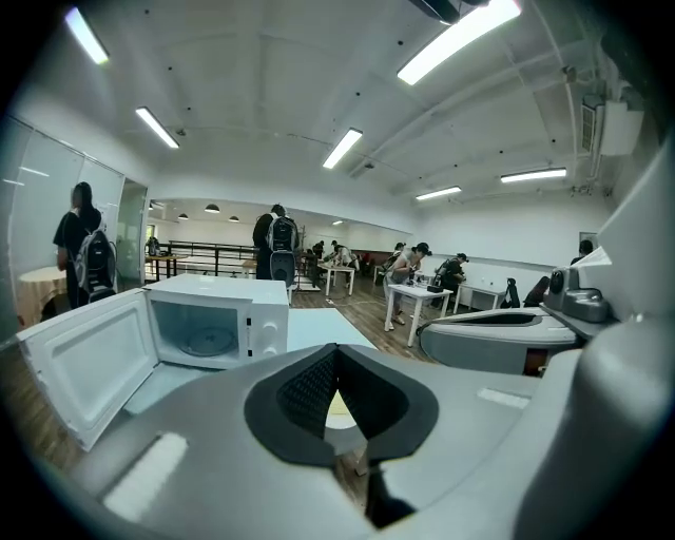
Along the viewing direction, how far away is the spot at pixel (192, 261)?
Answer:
3.25 m.
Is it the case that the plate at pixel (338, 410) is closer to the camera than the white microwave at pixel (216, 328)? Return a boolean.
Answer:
True
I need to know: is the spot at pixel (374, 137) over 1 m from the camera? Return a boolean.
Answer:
True
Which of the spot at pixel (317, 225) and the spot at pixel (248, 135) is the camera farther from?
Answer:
The spot at pixel (317, 225).
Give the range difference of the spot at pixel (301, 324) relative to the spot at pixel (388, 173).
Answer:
-3.01 m.
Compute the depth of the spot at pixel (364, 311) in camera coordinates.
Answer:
3.12 m.
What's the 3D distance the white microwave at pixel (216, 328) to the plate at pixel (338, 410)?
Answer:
0.54 m.
